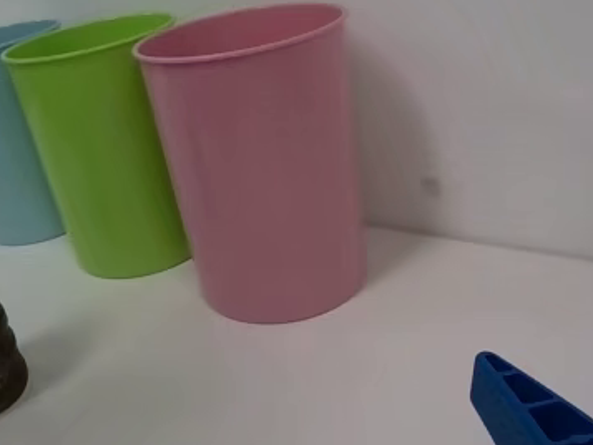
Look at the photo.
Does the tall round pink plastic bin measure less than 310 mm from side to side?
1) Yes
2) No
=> 1)
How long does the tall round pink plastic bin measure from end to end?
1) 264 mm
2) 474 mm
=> 1)
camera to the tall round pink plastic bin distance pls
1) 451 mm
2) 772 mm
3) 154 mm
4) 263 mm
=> 1)
